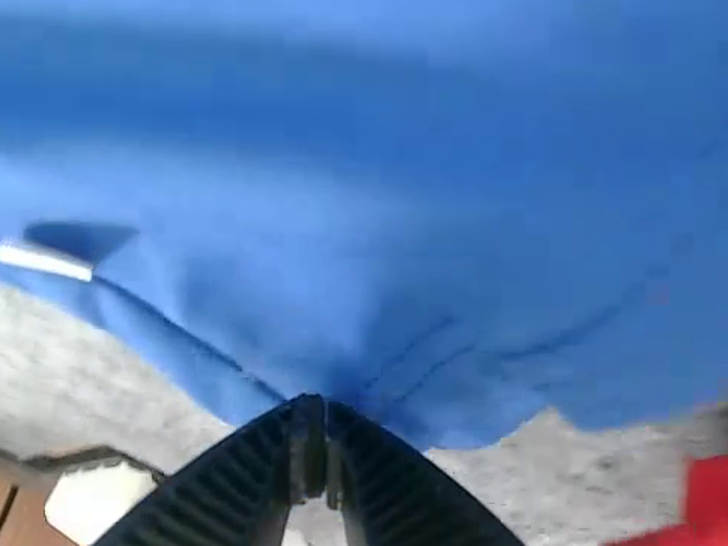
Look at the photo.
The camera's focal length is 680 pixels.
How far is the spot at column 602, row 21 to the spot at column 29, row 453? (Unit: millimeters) 246 millimetres.
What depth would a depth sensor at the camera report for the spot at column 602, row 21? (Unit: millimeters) 83 millimetres.
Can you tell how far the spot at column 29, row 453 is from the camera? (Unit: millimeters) 251 millimetres.
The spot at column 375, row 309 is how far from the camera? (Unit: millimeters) 122 millimetres.
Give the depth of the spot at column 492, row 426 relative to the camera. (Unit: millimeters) 134 millimetres.
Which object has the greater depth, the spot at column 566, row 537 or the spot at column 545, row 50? The spot at column 566, row 537.
